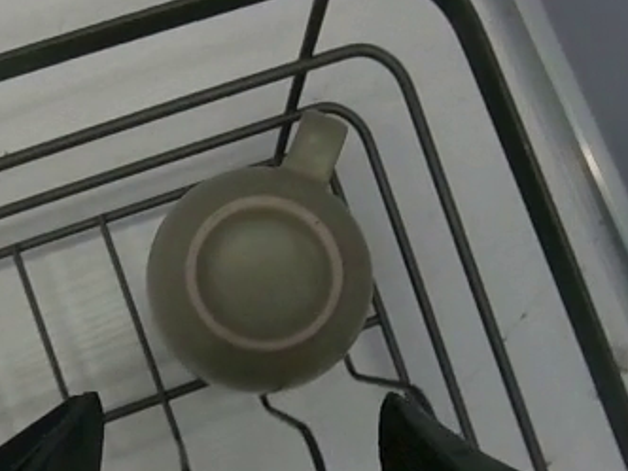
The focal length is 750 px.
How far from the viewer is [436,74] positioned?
29.1 centimetres

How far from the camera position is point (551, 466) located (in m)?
0.275

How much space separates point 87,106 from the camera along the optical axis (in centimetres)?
26.6

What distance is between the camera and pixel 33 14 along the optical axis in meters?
0.268

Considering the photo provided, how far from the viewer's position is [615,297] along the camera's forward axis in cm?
29.4

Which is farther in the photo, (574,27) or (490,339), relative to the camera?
(574,27)

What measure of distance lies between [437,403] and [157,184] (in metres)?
0.128

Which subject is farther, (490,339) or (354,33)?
(354,33)

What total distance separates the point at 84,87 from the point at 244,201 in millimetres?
109

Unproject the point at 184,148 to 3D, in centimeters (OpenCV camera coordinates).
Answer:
(-4.4, -2.9, 25.2)

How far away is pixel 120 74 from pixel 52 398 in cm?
11.9

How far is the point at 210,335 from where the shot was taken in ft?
0.609

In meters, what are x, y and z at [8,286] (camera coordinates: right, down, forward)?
(-0.107, 0.018, 0.252)

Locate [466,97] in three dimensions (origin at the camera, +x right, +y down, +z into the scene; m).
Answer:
(0.056, -0.051, 0.292)

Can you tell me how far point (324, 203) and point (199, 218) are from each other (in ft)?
0.108

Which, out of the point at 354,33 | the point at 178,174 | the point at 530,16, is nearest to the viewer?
the point at 178,174

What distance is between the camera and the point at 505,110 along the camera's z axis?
6.57 inches

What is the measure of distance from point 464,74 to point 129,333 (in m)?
0.158

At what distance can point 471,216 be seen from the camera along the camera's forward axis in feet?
0.933

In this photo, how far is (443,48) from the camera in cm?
29.3

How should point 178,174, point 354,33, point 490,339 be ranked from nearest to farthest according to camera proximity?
point 490,339
point 178,174
point 354,33

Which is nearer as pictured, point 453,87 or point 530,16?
point 453,87

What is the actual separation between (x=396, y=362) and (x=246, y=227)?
104 mm
